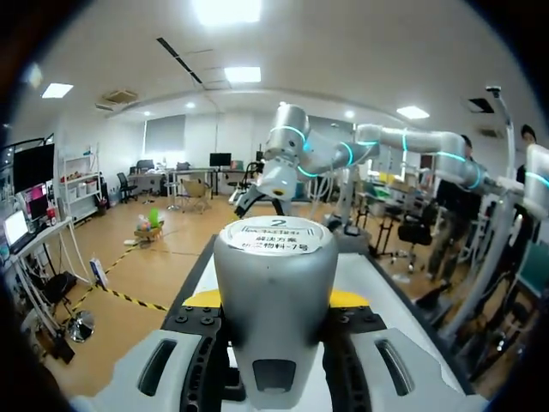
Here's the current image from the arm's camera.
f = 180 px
How much distance separates the camera from the point at <241, 239>? 0.2 feet
How much distance separates the camera from the point at <171, 120>? 13.5 feet
How much distance separates the camera from the point at <188, 131>? 14.3 feet
How much distance separates the camera from the point at <155, 163>? 14.4 feet
How much distance separates the camera from the point at <392, 199>? 7.1 feet
